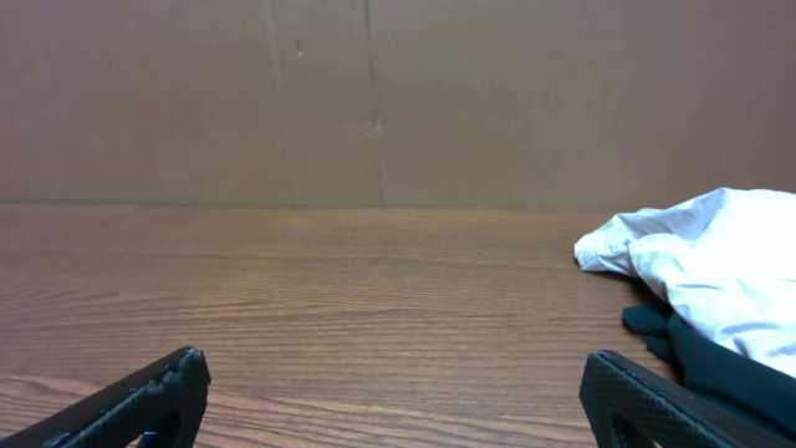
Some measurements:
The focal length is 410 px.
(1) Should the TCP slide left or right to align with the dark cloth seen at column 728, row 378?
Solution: right
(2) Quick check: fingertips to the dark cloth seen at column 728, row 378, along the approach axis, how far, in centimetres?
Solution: 11.6
